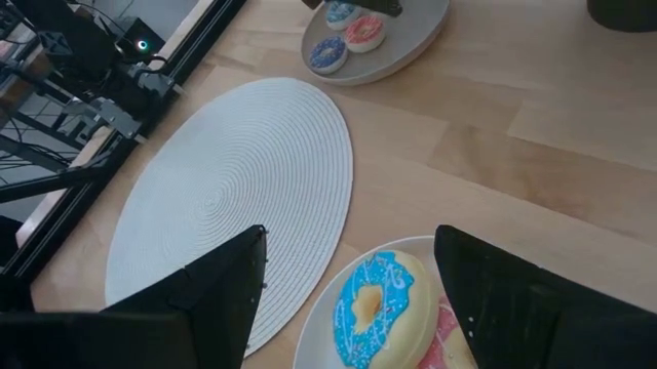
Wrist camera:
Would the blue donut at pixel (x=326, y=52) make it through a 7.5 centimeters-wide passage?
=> yes
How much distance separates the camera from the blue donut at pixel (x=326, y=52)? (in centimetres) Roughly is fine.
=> roughly 41 centimeters
